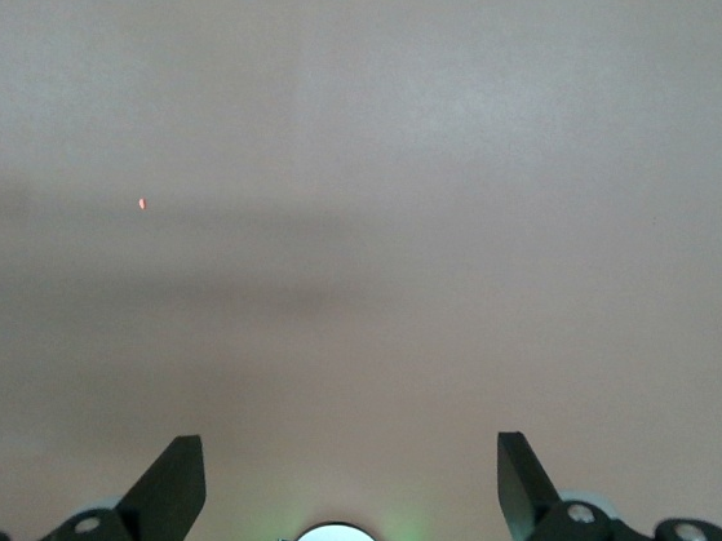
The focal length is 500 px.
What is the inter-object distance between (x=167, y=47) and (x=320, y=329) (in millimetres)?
404

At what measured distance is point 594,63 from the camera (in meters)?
0.58

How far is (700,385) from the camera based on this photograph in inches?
26.75

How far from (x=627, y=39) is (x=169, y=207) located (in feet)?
1.99

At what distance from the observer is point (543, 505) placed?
113 millimetres

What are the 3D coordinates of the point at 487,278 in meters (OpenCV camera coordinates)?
(0.168, 0.010, 0.658)

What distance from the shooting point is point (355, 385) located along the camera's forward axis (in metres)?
0.71

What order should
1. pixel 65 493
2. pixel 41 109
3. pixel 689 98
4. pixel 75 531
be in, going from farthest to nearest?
pixel 65 493
pixel 41 109
pixel 689 98
pixel 75 531

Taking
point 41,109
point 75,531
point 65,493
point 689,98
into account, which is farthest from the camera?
point 65,493

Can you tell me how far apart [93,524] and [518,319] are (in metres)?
0.62

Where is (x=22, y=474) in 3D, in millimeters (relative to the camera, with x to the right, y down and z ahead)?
(-502, 303, 768)

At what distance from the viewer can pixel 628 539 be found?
0.10m

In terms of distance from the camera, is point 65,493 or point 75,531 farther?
point 65,493

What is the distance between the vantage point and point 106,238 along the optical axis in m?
0.67

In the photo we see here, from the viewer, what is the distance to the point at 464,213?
0.64m

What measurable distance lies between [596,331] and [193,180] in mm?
572

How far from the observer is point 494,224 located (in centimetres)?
64.0

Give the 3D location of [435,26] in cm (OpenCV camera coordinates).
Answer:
(9.0, -29.2, 58.6)

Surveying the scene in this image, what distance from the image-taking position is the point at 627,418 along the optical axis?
697 millimetres

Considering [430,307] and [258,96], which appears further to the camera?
[430,307]

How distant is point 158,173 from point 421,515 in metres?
0.61

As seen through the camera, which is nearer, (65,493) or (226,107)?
(226,107)

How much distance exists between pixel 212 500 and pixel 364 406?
0.28 m
